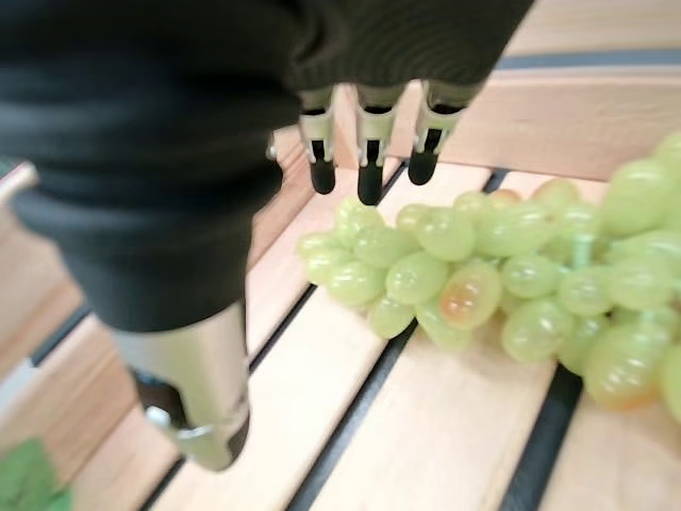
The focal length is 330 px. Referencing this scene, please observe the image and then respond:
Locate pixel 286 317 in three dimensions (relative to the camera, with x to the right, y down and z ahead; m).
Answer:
(-0.024, 0.030, 0.218)

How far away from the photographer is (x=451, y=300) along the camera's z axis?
0.135 m

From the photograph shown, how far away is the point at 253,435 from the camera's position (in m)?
0.176

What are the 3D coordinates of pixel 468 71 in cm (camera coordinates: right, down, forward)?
(3.2, -4.4, 7.4)

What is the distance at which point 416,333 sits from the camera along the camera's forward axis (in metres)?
0.176

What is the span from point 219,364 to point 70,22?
0.185ft

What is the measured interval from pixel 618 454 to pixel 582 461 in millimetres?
13

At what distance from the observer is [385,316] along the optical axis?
0.168m

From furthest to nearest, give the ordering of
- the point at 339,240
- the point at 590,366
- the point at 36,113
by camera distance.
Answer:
the point at 339,240 > the point at 590,366 > the point at 36,113

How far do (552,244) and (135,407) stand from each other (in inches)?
10.17

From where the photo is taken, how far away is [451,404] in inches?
5.92

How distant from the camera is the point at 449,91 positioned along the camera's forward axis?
4.03 inches

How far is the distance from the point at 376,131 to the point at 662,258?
0.110m

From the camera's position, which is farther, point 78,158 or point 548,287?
point 548,287

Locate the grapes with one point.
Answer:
(500, 277)

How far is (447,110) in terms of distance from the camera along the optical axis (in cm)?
11.9

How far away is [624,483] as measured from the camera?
0.117 meters

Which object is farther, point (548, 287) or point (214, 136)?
point (548, 287)
